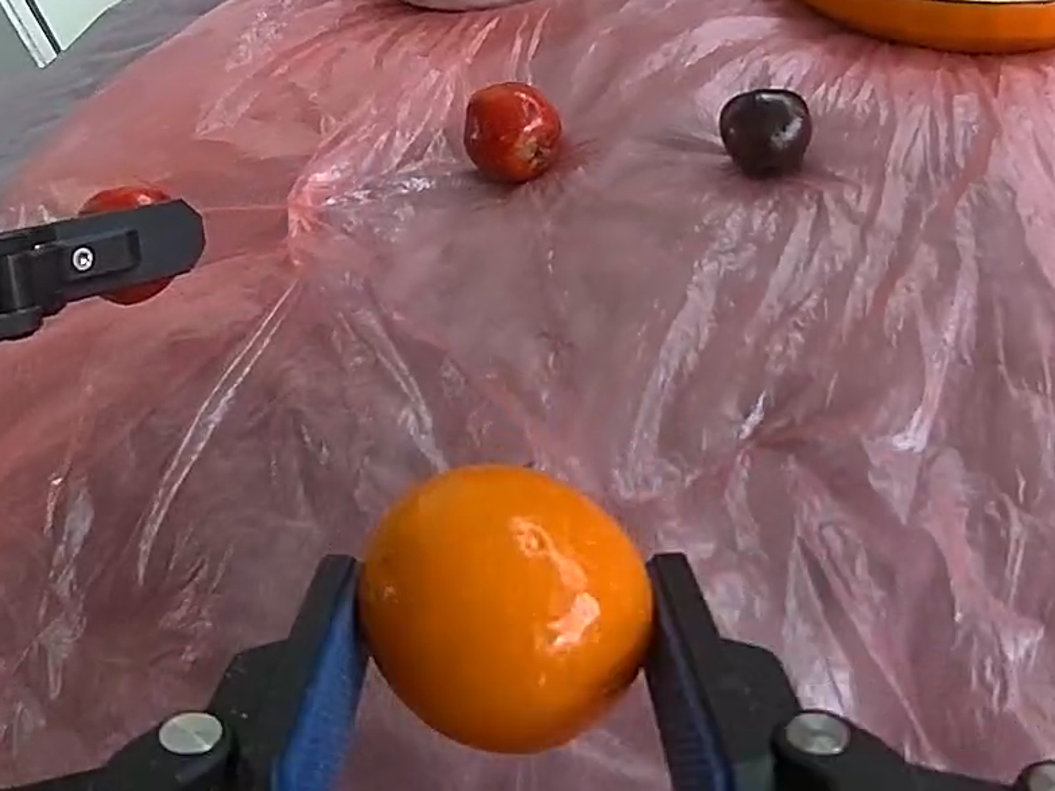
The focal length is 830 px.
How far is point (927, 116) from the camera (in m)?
0.228
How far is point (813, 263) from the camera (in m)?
0.204
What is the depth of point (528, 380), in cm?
20.9
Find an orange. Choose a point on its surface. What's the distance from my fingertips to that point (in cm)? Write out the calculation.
Where the fingertips would meet: pixel (506, 589), depth ≈ 12.9 cm
Orange: pixel (507, 597), depth ≈ 9.8 cm
Ahead = object depth − fingertip depth = 9.8 − 12.9 = -3.1 cm
Right of the fingertips ≈ 0.0 cm
Down from the fingertips ≈ -0.8 cm
Straight-line distance = √(ahead² + right² + down²) = √((-3.1)² + 0.0² + (-0.8)²) = 3.2 cm
